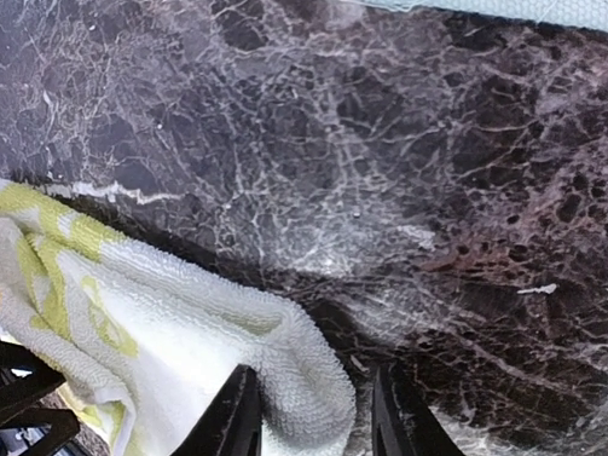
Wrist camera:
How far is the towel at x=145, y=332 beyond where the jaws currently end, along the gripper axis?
1.7 centimeters

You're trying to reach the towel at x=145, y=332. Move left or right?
Left

